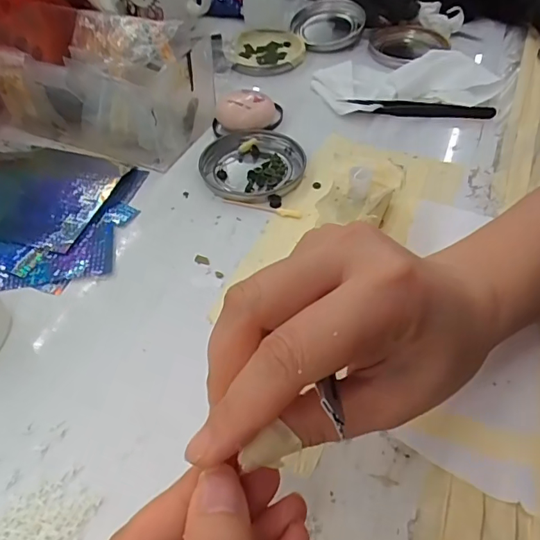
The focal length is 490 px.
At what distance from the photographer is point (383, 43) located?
0.507 metres

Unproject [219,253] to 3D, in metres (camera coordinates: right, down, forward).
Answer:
(-0.033, -0.011, 0.318)

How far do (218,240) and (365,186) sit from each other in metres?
0.103

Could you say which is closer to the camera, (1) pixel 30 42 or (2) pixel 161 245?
(2) pixel 161 245

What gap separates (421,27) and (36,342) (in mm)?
480

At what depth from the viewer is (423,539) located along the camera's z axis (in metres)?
0.207

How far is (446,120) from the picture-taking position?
420mm

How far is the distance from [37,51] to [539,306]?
1.462 ft

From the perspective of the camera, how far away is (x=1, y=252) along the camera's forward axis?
31.8 cm

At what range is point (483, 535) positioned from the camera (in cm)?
20.5

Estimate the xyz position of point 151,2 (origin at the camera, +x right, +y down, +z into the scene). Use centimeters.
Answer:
(-11.9, -27.0, 49.0)

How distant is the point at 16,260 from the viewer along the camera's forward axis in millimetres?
315

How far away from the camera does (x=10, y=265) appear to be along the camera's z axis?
1.025ft

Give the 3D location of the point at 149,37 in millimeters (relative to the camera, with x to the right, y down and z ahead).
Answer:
(-96, -186, 387)

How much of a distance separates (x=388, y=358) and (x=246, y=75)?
1.240 ft

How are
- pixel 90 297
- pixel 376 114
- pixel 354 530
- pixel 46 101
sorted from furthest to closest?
pixel 376 114 → pixel 46 101 → pixel 90 297 → pixel 354 530

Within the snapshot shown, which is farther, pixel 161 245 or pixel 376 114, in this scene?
pixel 376 114

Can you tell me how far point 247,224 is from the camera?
0.335m

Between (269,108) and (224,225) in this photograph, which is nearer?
(224,225)

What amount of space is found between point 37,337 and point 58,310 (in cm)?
2.0

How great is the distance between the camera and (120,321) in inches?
11.28

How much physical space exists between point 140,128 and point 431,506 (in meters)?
0.298

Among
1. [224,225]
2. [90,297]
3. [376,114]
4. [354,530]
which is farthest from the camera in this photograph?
[376,114]
